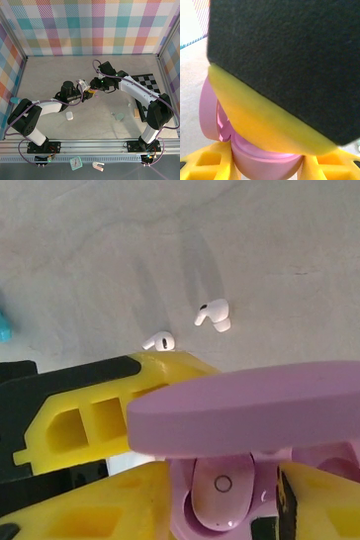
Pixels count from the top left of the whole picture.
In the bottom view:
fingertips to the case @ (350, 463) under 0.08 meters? yep
